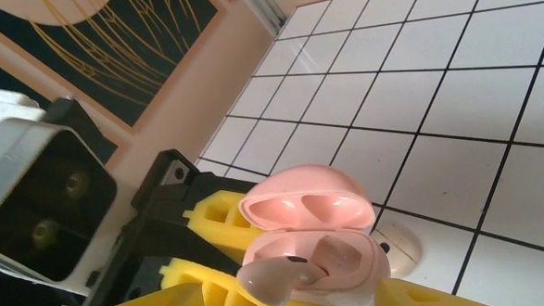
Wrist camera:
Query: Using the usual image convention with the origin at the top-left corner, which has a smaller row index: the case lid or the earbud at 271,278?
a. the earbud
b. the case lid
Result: b
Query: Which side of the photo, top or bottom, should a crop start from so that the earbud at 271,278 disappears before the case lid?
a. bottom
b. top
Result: a
